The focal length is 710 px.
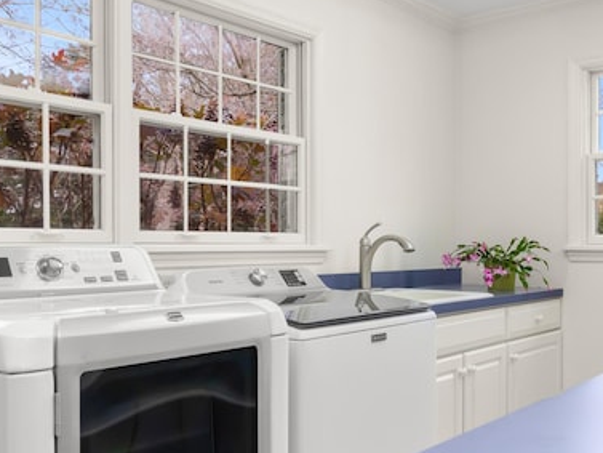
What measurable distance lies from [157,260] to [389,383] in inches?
39.9

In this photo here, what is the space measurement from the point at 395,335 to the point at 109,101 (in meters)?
1.37

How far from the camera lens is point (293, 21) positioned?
339 centimetres

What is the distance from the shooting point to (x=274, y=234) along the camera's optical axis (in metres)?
3.31

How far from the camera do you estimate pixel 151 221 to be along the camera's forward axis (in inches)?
114

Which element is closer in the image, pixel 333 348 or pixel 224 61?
pixel 333 348

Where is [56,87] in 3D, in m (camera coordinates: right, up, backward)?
(-0.87, 0.50, -2.65)

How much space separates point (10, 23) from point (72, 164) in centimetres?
51

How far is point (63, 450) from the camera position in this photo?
151 cm

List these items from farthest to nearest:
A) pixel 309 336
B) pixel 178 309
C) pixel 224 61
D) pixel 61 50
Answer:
pixel 224 61 → pixel 61 50 → pixel 309 336 → pixel 178 309

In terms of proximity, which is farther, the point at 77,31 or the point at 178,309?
the point at 77,31

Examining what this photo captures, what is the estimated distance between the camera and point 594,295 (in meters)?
3.81

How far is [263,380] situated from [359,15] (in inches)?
96.4

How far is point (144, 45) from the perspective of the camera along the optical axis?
2930 millimetres

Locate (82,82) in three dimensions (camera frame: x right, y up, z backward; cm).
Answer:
(-81, 53, -273)

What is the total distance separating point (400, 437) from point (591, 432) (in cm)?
184

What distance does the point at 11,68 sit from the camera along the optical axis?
2.54 meters

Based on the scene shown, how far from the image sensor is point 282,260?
329 cm

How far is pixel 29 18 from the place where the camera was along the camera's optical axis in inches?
102

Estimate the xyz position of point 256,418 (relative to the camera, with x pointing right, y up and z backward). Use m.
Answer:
(-0.12, -0.52, -1.91)

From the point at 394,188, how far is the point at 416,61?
0.80m

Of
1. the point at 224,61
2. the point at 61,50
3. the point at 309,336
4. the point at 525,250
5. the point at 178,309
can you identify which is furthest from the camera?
the point at 525,250

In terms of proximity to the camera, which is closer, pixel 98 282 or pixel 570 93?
pixel 98 282
